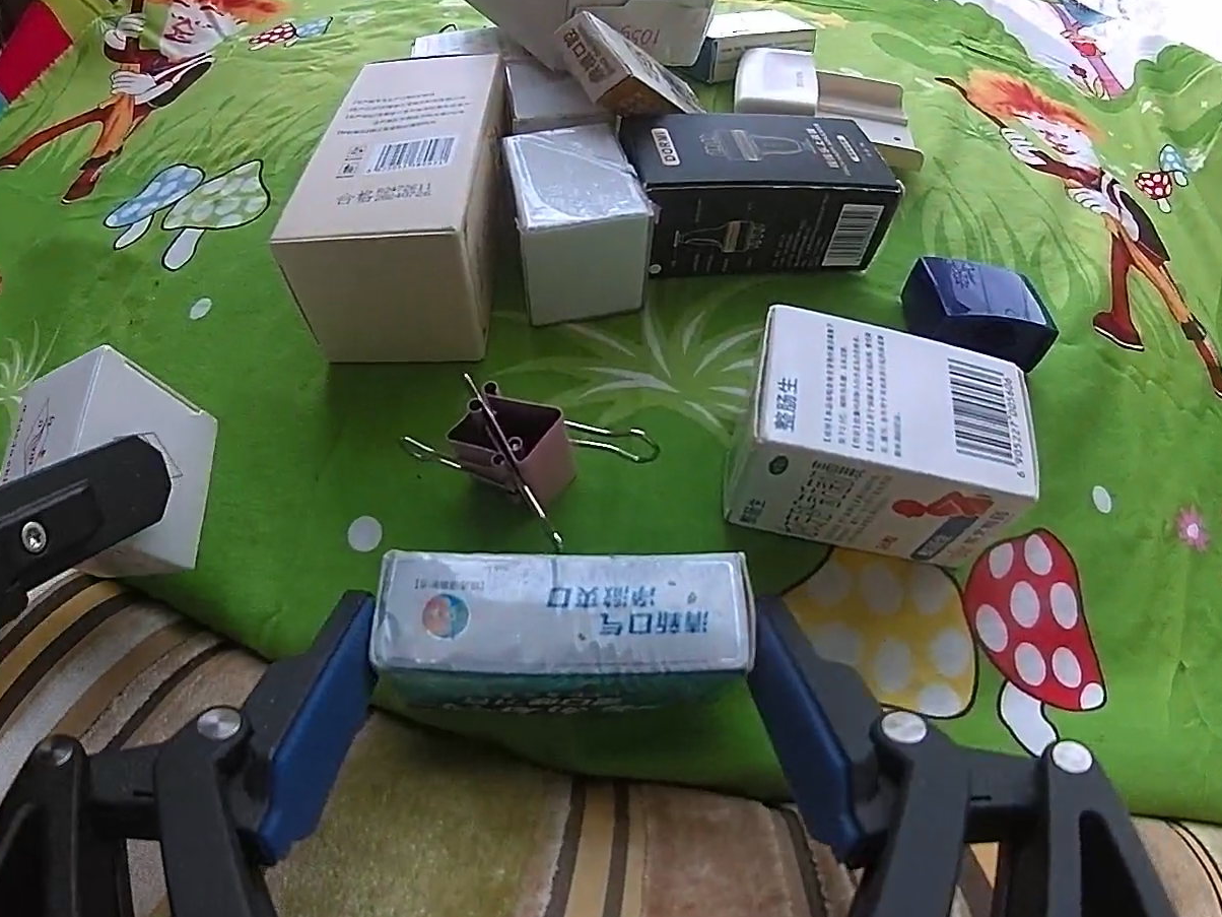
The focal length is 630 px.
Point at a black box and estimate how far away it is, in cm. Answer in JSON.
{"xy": [754, 194], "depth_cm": 16.2}
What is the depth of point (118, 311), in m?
0.198
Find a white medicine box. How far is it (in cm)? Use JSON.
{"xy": [889, 442], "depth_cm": 11.6}
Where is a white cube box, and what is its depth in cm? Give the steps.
Pixel: (585, 217)
Opposite edges: (518, 232), (651, 212)
Span in the image = sqrt((651 - 518)^2 + (232 - 212)^2) = 134 px
Real span ≈ 3.5 cm
Depth = focal length * real span / span in the image = 630 * 3.5 / 134 = 16.5 cm
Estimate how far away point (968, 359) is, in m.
0.125
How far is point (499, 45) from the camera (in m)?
0.208
